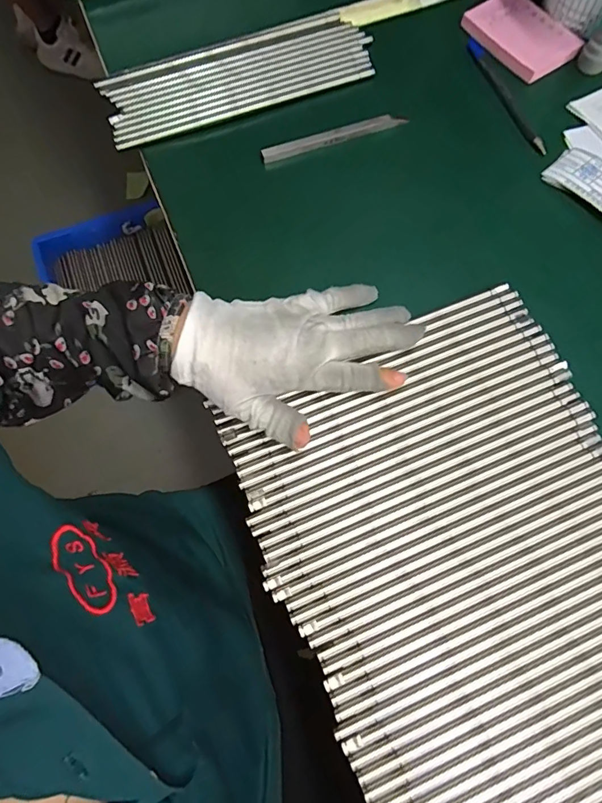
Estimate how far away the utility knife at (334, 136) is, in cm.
39.7
